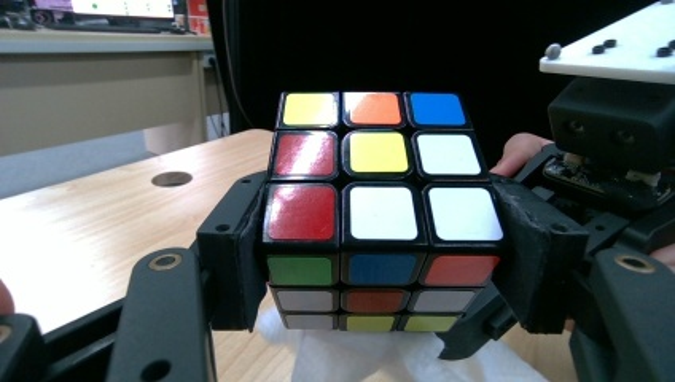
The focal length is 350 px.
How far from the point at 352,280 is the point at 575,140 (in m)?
0.124

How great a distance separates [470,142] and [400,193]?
2.8 cm

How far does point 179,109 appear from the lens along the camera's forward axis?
1.792 m

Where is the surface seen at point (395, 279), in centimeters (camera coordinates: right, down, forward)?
(1.4, 2.2, 8.6)

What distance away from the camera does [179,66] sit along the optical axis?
5.622 ft

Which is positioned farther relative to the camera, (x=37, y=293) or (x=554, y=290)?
(x=37, y=293)

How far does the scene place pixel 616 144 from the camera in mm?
132

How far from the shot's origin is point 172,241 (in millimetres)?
331

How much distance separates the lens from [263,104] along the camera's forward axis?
1.472m

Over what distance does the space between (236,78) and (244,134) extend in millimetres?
876

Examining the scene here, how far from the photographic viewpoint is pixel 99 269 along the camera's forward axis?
28.7cm

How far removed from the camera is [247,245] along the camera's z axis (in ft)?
0.245

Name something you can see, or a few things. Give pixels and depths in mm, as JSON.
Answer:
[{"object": "light wooden desk", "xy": [96, 88], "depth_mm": 1418}, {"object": "multicoloured plastic puzzle cube", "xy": [381, 209], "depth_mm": 83}]

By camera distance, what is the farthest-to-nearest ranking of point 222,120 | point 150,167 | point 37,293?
point 222,120, point 150,167, point 37,293

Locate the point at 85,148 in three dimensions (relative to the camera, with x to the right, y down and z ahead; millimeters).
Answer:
(-1075, -180, 1463)

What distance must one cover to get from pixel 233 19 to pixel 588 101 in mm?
1480

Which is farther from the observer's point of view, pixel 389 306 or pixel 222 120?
pixel 222 120

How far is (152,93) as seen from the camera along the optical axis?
1636 millimetres
